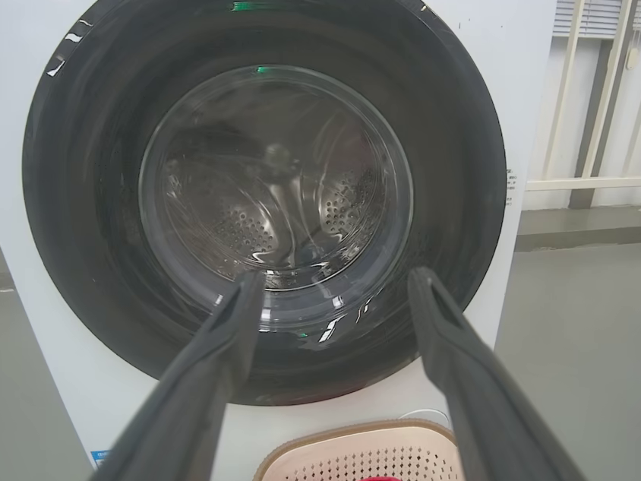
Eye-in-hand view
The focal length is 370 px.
**Question:** In three-dimensional space, how far apart are the spot at pixel <357, 261> and the spot at pixel <78, 360>?
**Answer:** ~37.0 cm.

**Question:** Tell me how far it is between the spot at pixel <324, 195> and the spot at pixel <284, 90>.
**Answer:** ~13.3 cm.

**Question:** Compute the depth of the spot at pixel <324, 195> in camera coordinates.
**Answer:** ~46.8 cm.

